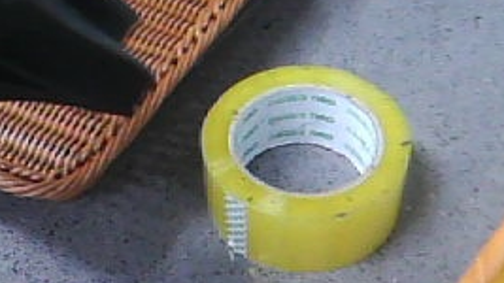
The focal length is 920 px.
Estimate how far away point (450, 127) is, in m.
0.554
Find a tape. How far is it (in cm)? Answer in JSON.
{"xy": [308, 214], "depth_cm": 46.6}
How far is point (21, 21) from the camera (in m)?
0.325
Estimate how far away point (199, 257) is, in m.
0.510
